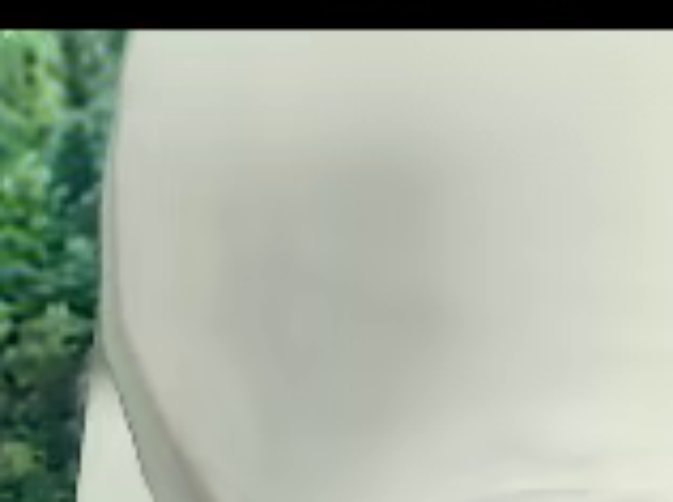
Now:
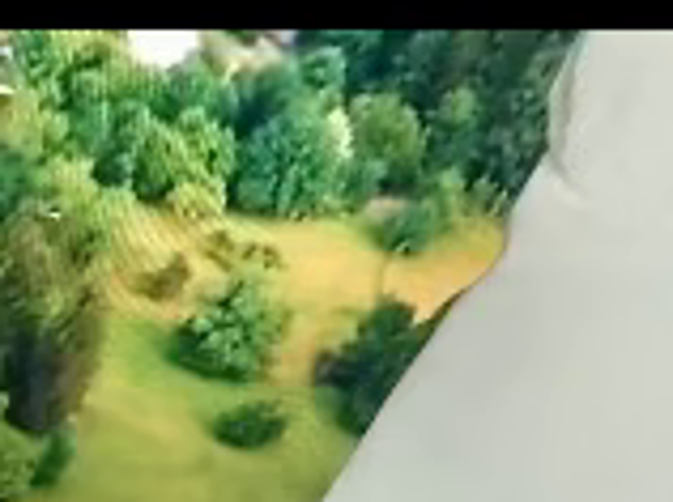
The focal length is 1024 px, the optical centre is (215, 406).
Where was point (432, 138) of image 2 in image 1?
out of view
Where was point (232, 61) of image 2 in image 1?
out of view
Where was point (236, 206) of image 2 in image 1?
out of view
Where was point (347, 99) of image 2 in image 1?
out of view
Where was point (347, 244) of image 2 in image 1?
out of view
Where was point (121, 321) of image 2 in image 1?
out of view
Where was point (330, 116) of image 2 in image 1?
out of view
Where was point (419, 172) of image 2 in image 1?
out of view
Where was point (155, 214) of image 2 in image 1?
out of view
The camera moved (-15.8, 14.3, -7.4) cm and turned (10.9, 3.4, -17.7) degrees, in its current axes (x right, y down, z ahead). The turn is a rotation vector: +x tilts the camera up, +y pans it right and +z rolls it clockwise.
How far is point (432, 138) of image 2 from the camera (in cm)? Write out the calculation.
Same point in image 1: out of view, so can't triangulate
Depth ≈ 33.7 cm
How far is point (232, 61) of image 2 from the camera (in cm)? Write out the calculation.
Same point in image 1: out of view, so can't triangulate
Depth ≈ 31.7 cm
